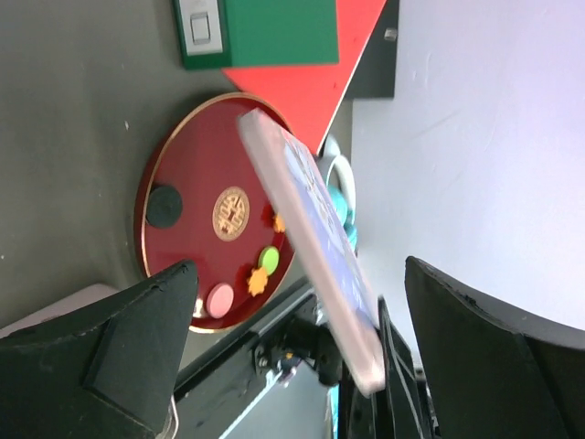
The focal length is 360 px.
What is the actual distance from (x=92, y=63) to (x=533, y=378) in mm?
357

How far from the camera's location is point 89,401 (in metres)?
0.074

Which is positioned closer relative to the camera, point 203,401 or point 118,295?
point 118,295

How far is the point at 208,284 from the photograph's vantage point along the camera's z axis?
45.9 centimetres

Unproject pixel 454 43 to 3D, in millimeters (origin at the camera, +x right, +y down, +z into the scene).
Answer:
(293, -328, 657)

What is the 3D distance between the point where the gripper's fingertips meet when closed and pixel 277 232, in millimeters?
419

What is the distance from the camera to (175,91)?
0.373 m

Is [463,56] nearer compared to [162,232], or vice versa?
[162,232]

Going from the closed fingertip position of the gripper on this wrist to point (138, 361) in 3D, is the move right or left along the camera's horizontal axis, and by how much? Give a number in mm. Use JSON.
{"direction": "left", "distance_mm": 44}

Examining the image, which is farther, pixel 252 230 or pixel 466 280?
pixel 466 280

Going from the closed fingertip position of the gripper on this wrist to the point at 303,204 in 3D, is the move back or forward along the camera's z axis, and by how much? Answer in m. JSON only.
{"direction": "forward", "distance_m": 0.048}

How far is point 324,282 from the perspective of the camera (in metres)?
0.189

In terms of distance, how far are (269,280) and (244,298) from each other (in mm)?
52

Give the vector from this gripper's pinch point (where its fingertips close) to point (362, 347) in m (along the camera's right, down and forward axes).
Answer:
(0.034, 0.049, 0.040)

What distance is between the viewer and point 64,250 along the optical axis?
30.4 centimetres

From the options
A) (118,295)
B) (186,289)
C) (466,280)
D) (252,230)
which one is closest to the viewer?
(118,295)

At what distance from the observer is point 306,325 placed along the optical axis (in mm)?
626

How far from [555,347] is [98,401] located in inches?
3.62

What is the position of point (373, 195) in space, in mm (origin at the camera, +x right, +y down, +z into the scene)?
(177, -57, 830)

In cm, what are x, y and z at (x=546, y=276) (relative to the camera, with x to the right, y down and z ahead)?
(48.2, 10.9, 68.3)

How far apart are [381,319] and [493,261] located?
0.583 meters

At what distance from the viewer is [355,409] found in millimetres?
260

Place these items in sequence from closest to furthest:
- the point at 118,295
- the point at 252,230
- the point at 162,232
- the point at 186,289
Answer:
1. the point at 118,295
2. the point at 186,289
3. the point at 162,232
4. the point at 252,230

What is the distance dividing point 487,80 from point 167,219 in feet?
2.003

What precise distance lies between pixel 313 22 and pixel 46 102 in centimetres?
33.4

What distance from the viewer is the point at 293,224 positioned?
0.191m

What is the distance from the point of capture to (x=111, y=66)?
312 millimetres
